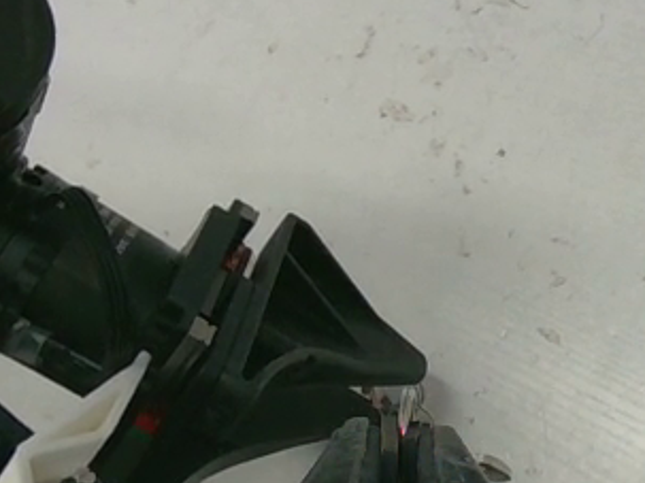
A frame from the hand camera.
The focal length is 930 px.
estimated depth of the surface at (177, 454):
0.285 meters
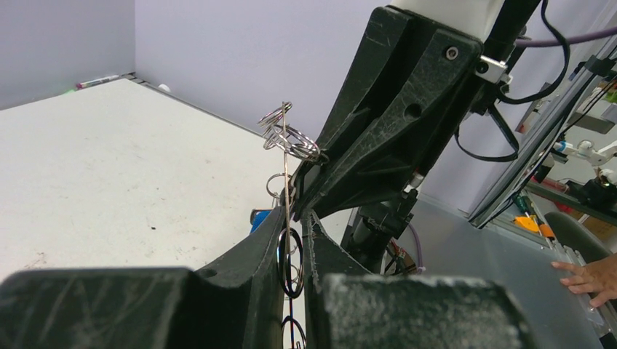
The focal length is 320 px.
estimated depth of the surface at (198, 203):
0.560 meters
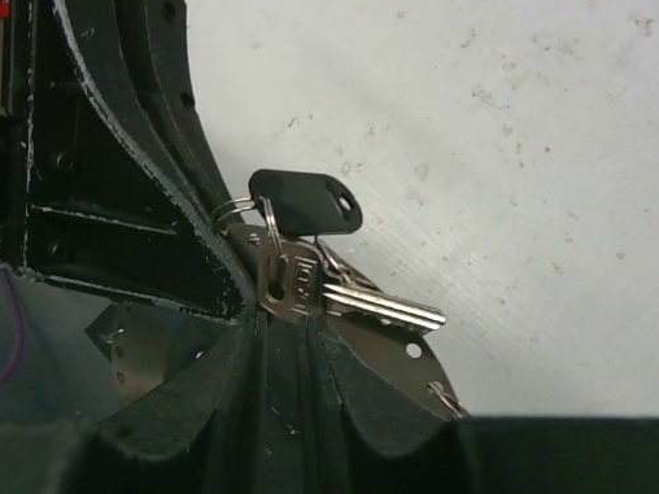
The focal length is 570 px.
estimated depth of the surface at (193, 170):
0.176 meters
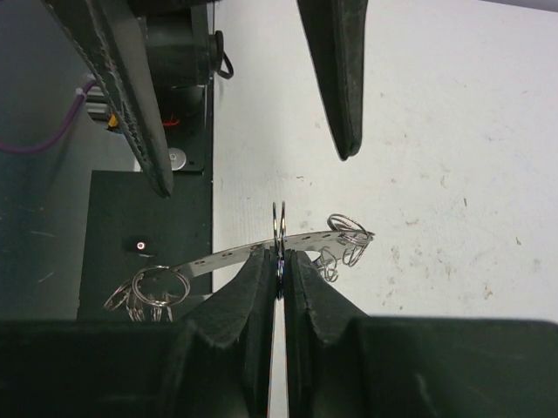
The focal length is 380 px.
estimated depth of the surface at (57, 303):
0.379 meters
